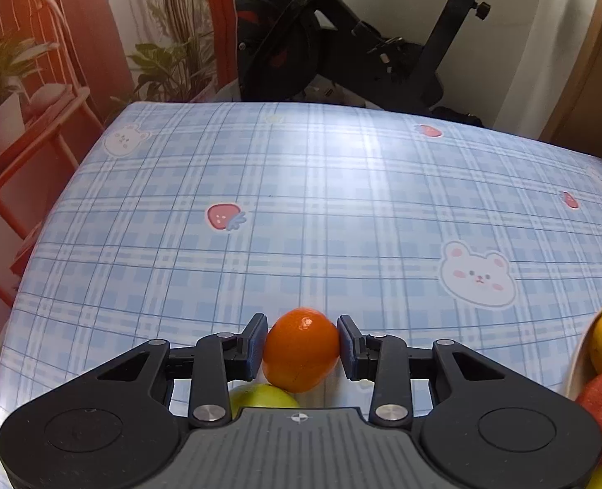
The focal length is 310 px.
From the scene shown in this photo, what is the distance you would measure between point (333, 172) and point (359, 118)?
0.303 feet

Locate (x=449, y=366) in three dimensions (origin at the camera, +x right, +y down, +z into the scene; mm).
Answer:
(41, 33, 73)

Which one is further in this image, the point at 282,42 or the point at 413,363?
the point at 282,42

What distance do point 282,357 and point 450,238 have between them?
0.514ft

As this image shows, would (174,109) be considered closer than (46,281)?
No

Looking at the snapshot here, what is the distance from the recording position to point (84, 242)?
8.16 inches

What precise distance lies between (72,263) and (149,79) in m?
0.61

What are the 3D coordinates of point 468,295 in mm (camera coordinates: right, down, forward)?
(113, 35, 186)

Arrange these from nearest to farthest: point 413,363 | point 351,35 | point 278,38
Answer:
point 413,363, point 351,35, point 278,38

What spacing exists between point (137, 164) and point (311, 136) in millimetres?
167

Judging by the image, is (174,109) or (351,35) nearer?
(174,109)

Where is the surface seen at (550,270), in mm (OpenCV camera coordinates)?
(208, 21, 195)

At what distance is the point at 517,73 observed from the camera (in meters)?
0.75

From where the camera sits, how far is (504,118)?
0.85m

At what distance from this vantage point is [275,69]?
3.057 feet

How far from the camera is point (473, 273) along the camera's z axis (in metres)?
0.20

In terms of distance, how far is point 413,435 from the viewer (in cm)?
5.5

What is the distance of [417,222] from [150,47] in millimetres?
714

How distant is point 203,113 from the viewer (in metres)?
0.30

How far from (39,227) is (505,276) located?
780mm

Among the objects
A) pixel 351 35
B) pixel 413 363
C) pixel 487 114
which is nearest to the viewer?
pixel 413 363

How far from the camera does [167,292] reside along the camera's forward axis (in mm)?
186

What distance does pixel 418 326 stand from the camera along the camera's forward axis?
0.574ft
